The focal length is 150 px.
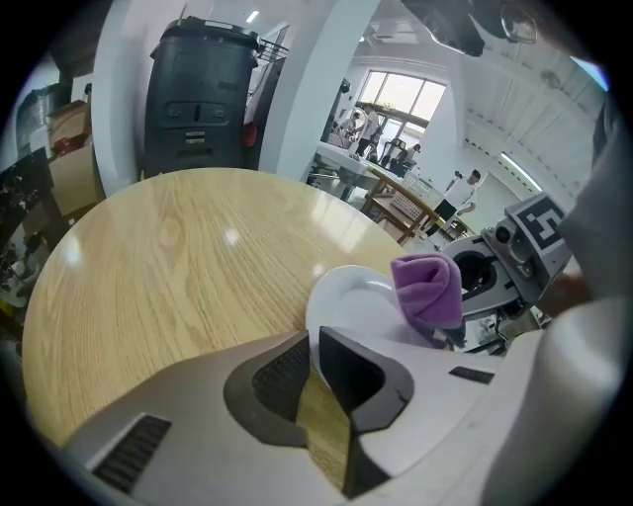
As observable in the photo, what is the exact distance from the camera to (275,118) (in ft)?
1.777

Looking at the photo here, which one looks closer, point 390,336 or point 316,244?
point 390,336

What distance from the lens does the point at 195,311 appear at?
0.292 ft

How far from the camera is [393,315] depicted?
15.3 cm

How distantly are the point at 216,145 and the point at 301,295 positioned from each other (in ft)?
3.089

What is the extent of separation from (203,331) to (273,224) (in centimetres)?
15.2

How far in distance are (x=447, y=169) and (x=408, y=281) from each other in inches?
212.79

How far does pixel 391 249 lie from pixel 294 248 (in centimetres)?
18.3

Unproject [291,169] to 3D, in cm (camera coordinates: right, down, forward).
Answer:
(-13.4, -43.0, 68.3)

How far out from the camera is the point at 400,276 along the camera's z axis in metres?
0.130

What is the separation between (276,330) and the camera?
0.105 metres

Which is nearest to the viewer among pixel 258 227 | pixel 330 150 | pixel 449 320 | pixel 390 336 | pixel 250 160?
pixel 449 320

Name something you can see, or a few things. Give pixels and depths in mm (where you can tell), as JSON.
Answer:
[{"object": "cloth", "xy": [427, 288], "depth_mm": 107}, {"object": "plate", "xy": [355, 306], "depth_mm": 147}, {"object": "tall black bin", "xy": [203, 93]}]

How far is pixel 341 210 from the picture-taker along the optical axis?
323mm

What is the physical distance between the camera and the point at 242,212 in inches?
7.60

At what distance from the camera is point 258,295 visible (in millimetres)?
120

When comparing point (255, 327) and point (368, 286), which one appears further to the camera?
point (368, 286)

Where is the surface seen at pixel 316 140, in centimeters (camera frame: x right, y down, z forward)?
(-0.5, -57.1, 63.8)
